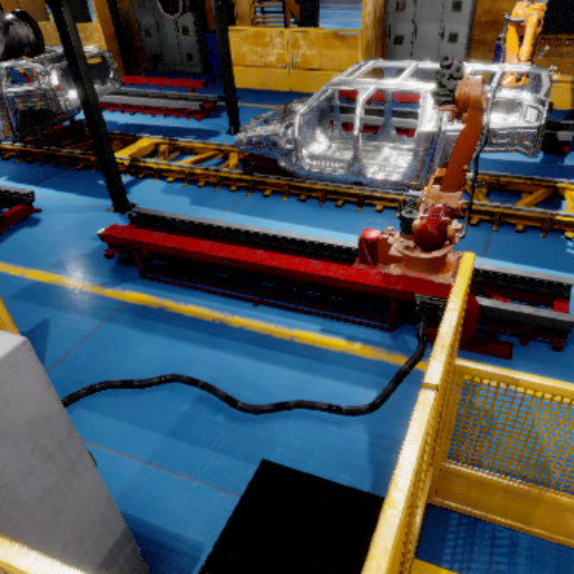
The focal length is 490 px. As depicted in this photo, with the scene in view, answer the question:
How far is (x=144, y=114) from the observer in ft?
42.3

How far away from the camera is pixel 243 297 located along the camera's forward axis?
6.11 meters

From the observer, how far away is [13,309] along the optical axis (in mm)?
6310

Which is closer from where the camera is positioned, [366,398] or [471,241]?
[366,398]

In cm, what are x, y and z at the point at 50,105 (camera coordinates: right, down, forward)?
(-418, -317, 936)

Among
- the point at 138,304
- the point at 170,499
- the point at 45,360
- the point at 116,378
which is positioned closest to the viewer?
the point at 170,499

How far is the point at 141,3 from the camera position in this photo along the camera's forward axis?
16.0m

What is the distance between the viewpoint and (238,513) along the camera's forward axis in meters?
2.47

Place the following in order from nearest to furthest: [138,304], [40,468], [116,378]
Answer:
[40,468] < [116,378] < [138,304]

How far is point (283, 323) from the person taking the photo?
569 cm

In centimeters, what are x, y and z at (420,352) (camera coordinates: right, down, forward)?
(128, 64, 459)

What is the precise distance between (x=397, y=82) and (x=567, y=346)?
4117mm

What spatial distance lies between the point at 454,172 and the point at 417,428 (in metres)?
4.10

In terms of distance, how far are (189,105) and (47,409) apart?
11.0 meters

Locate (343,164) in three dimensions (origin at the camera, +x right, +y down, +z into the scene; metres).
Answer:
(0.97, -2.01, 8.40)

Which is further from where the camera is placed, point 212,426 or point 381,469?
point 212,426

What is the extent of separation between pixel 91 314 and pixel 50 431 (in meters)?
3.89

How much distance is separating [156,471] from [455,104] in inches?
172

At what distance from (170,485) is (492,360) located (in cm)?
333

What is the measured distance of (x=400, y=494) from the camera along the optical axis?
1.39m

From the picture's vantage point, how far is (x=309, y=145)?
9.07 m

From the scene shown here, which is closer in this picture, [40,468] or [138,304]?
[40,468]

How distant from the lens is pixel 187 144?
1028cm
